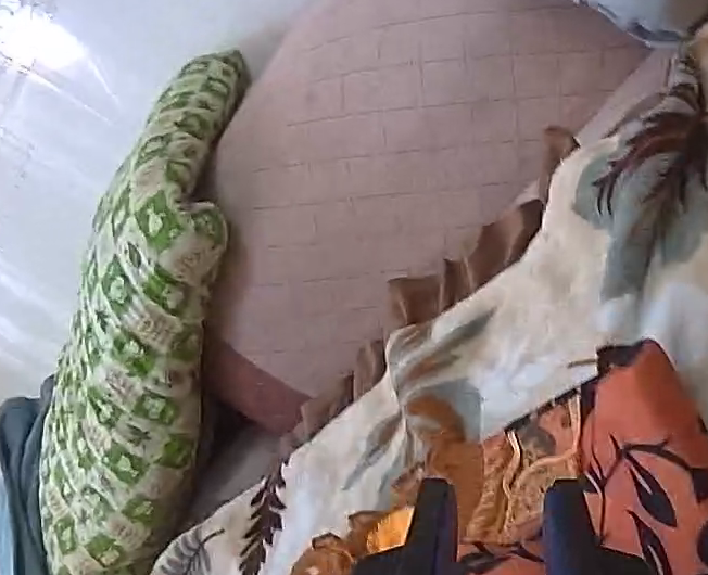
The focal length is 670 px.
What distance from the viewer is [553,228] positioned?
13.87 inches

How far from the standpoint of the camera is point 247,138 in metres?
0.59

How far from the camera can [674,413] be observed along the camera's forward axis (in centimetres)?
19.1

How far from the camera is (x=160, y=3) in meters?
0.73

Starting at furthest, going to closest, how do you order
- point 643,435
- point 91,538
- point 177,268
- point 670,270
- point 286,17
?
1. point 286,17
2. point 91,538
3. point 177,268
4. point 670,270
5. point 643,435

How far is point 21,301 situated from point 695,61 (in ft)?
3.29

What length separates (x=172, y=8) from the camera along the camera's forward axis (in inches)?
29.05

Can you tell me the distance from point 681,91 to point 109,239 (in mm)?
474

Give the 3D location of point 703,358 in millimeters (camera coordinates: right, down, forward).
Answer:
(131, 27, 227)

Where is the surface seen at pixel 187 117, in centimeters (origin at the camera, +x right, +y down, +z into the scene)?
(-16.9, -16.6, 63.2)

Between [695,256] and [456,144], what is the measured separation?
0.26 m

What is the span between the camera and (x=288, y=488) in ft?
1.70

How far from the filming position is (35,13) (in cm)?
74.5

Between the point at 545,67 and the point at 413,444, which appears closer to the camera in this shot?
the point at 413,444

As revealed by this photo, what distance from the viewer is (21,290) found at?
980 mm

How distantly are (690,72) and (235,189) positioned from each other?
1.318ft

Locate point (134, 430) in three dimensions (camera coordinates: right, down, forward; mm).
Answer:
(-210, 129, 593)

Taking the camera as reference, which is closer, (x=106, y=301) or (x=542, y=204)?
(x=542, y=204)

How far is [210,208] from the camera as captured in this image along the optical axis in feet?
1.84

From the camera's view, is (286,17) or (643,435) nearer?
(643,435)

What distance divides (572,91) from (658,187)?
21.3cm

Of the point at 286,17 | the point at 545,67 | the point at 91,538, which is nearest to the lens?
the point at 545,67

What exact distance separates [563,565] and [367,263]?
0.46 metres
